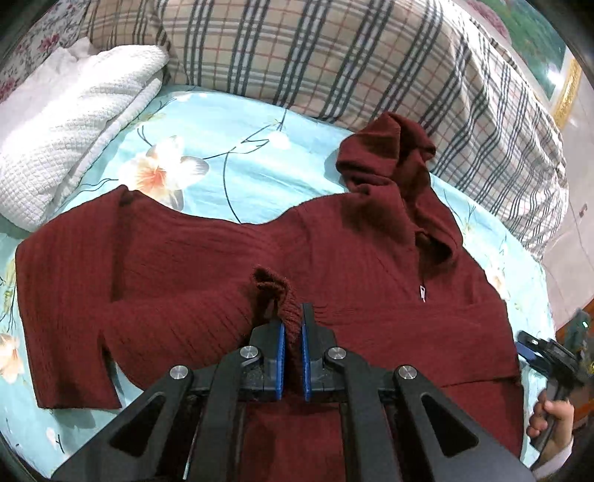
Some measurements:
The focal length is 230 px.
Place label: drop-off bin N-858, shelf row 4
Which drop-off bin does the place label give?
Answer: The label gives drop-off bin N-858.
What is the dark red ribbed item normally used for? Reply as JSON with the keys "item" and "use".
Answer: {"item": "dark red ribbed garment", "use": "worn on the upper body to keep warm"}
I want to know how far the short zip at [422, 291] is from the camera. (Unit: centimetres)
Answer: 25.2
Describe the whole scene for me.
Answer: A dark red ribbed garment is spread out, with a black gripper pinching a fold of it near the middle. Checked fabric and a folded white textile lie around it. At the right edge, a hand holds a black device.
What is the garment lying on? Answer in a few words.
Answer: A light blue floral sheet
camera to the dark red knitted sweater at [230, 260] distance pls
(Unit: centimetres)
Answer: 16.6
